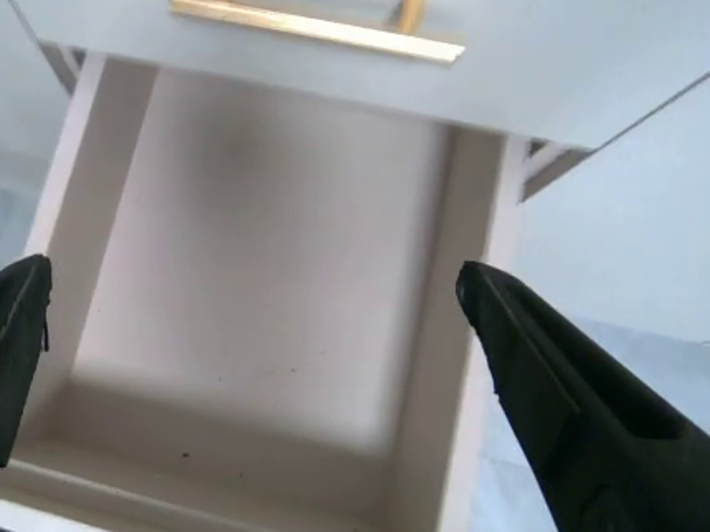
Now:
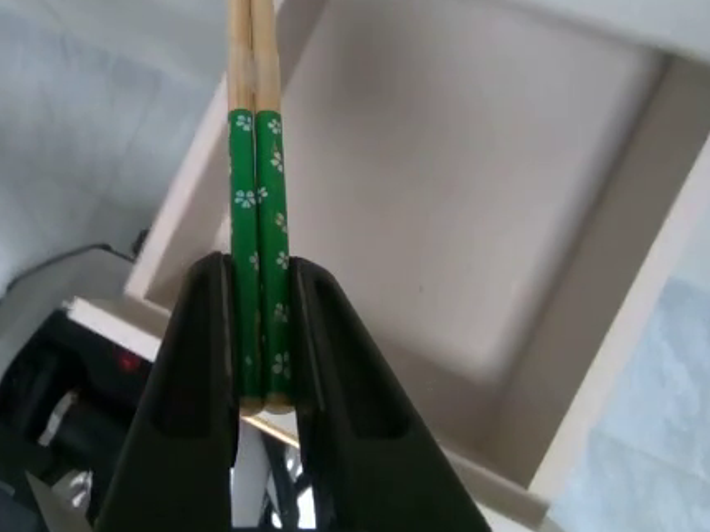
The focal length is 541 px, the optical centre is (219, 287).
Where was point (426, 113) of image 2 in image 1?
[261, 198]
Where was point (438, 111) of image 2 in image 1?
[272, 195]
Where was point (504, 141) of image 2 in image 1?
[338, 213]
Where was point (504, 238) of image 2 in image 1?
[359, 305]
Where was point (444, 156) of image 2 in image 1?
[287, 236]
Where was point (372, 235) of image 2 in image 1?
[234, 325]
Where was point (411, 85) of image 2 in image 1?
[242, 174]
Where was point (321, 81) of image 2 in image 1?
[155, 183]
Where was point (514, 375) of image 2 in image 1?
[400, 440]
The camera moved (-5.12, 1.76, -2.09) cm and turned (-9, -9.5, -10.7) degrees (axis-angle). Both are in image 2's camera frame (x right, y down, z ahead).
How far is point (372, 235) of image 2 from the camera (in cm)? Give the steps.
Match in image 1: (234, 325)
Lens distortion: small
Corrected for the turn = (234, 325) rotated by (9, 9.5, 10.7) degrees = (325, 251)
Disparity in x = 325 - 372 = -47 px
Pixels from centre = 325 - 219 = 106 px
Depth = (focal length * move right - pixels from centre * move ahead) / disparity = (541 * (-5.12) - 106 * (-2.09)) / (-47) = (-2769.92 - (-221.54)) / (-47) = -2548.38 / (-47) = 54.2 cm
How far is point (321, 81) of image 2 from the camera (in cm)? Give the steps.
Match in image 1: (155, 183)
Lens distortion: small
Corrected for the turn = (155, 183) rotated by (9, 9.5, 10.7) degrees = (273, 90)
Disparity in x = 273 - 321 = -48 px
Pixels from centre = 273 - 219 = 54 px
Depth = (focal length * move right - pixels from centre * move ahead) / disparity = (541 * (-5.12) - 54 * (-2.09)) / (-48) = (-2769.92 - (-112.86)) / (-48) = -2657.06 / (-48) = 55.4 cm
